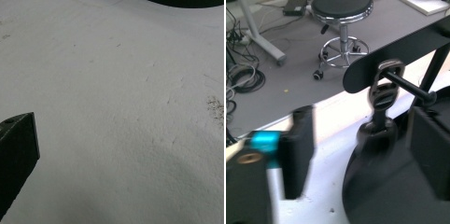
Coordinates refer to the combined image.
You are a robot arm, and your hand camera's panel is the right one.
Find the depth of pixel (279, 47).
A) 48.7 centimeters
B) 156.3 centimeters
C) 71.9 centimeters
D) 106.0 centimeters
B

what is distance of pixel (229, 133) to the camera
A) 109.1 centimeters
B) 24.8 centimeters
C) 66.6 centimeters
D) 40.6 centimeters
A

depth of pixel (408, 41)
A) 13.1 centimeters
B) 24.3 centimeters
A

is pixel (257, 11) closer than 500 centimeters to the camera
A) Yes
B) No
A

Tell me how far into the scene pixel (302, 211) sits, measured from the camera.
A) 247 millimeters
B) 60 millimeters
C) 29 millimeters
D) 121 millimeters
A

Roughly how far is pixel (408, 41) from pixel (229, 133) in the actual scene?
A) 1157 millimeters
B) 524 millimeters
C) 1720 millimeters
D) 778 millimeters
A

